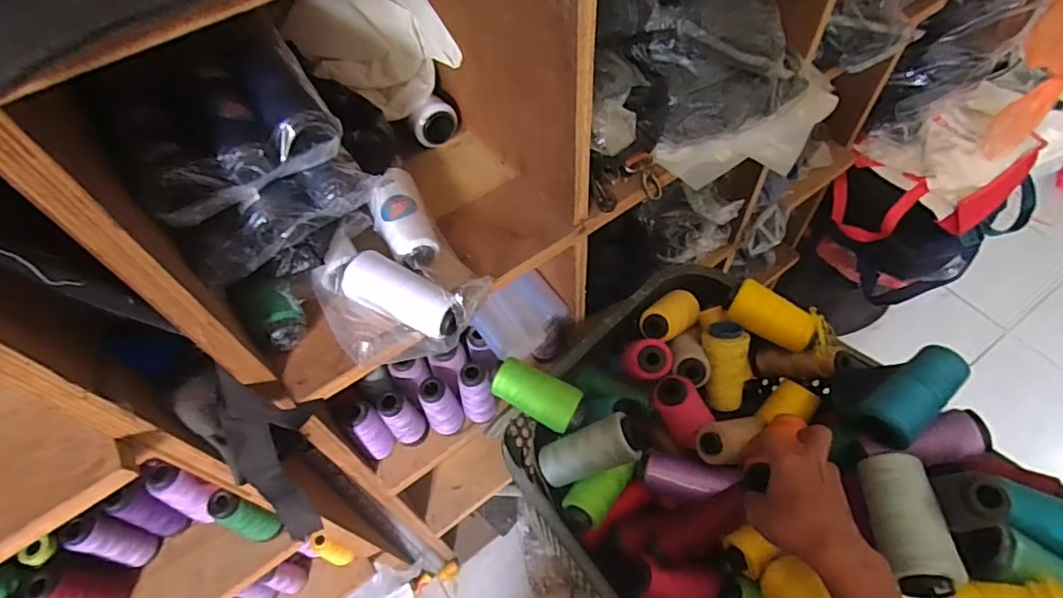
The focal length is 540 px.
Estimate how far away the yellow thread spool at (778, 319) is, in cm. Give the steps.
Opposite edges: (734, 295), (812, 342)
True span ~ 10.7 cm
Apparent span = sqrt((812 - 734)**2 + (342 - 295)**2) = 91 px
Distance from the camera = focal length * true span / apparent span = 540 * 10.7 / 91 = 63.5 cm
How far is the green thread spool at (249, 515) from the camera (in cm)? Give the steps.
Opposite edges: (208, 500), (278, 535)
True span ~ 9.1 cm
Apparent span = sqrt((278 - 208)**2 + (535 - 500)**2) = 78 px
Distance from the camera = focal length * true span / apparent span = 540 * 9.1 / 78 = 63.0 cm
